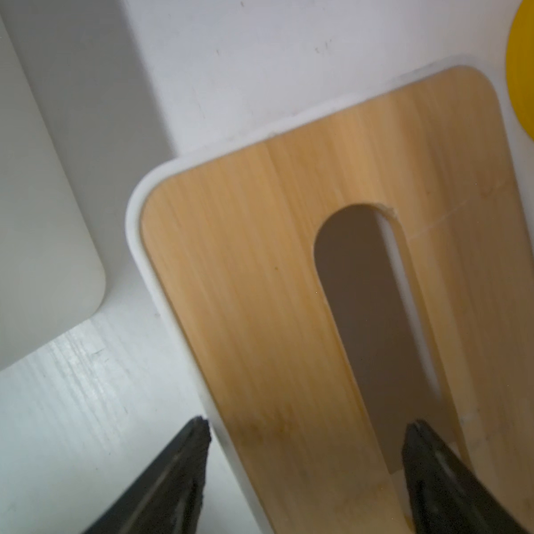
What's the left-right separation from the fingertips to the tissue box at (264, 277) (cm)? Tell me briefly. Answer: Best guess: 1.1 cm left.
How much more must the gripper move forward for its fingers to be level with the tissue box (cm)? Tell me briefly. Answer: 1.4 cm along the approach axis.
